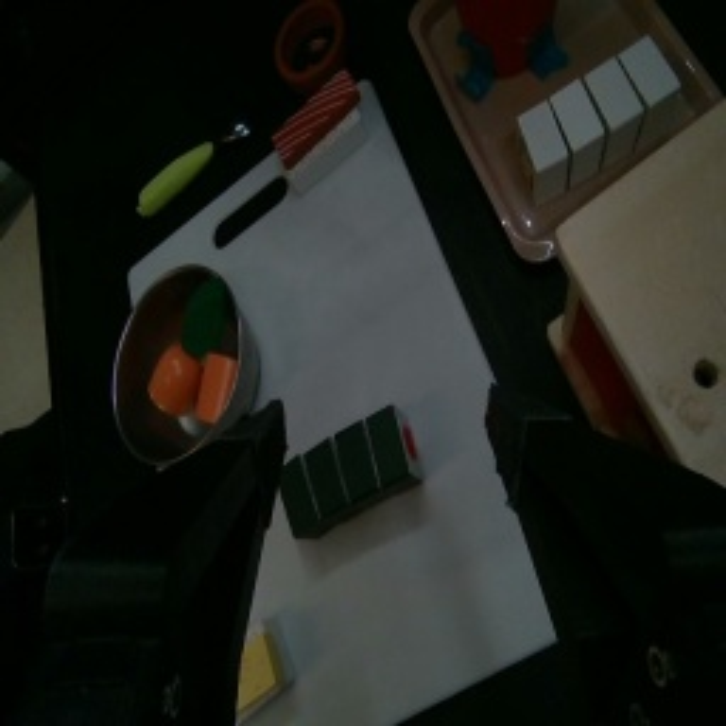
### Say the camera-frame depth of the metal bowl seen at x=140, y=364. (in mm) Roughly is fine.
~376 millimetres

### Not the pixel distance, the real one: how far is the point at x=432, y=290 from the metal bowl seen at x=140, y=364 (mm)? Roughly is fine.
~248 millimetres

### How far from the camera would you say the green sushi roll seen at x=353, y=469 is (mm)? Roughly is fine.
~288 millimetres

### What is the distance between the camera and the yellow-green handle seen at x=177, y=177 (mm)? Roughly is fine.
~461 millimetres

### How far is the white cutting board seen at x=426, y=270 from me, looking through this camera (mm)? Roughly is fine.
~348 millimetres

